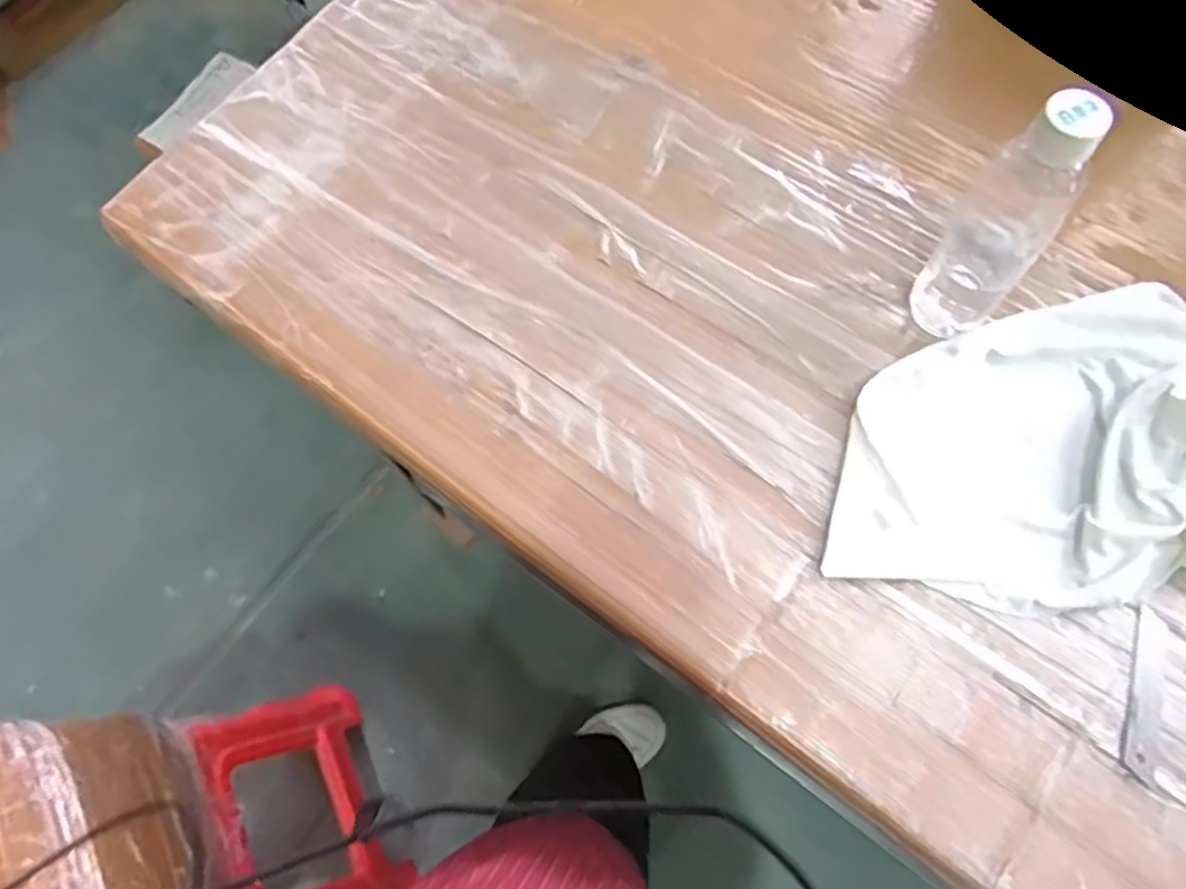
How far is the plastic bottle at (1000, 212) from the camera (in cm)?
47.2
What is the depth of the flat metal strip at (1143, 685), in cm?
46.5
